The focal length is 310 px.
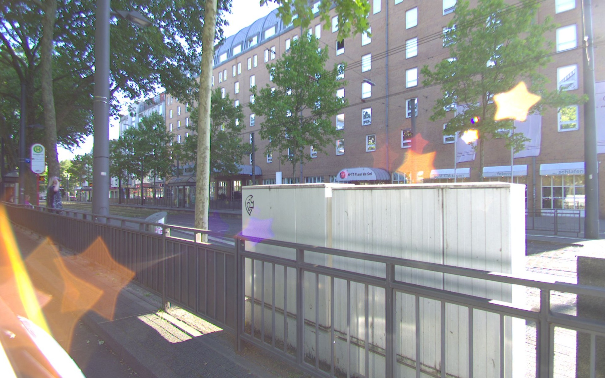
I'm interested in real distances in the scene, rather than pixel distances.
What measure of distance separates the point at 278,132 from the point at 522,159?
1827 centimetres

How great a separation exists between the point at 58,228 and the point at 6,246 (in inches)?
117

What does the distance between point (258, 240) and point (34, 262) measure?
6.12 metres

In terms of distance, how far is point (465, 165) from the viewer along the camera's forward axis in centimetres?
2607

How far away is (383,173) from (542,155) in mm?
12037

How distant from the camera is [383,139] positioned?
103 feet

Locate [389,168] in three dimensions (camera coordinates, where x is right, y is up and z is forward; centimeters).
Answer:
(900, 189, 3074)

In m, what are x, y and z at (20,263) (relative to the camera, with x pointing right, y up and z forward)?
(-5.97, -1.58, 6.78)

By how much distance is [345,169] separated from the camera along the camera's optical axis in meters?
30.9

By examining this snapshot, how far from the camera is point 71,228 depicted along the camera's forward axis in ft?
21.9

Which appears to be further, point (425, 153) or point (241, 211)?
point (425, 153)

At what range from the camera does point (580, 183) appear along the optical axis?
21.5m

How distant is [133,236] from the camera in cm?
1031

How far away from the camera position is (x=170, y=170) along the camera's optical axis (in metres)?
39.5

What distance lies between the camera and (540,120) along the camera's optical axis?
19.2 meters

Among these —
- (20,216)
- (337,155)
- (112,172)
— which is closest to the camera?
(20,216)

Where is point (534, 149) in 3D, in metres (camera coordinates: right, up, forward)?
(14.42, 2.26, 19.18)

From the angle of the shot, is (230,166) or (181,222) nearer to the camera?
(181,222)

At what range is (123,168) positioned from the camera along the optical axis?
4421 centimetres

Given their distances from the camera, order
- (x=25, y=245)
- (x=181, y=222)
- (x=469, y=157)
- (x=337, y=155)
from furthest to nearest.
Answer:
(x=337, y=155) → (x=469, y=157) → (x=181, y=222) → (x=25, y=245)

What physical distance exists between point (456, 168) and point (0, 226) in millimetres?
30116

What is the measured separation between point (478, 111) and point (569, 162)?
14474mm

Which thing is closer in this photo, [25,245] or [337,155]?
[25,245]
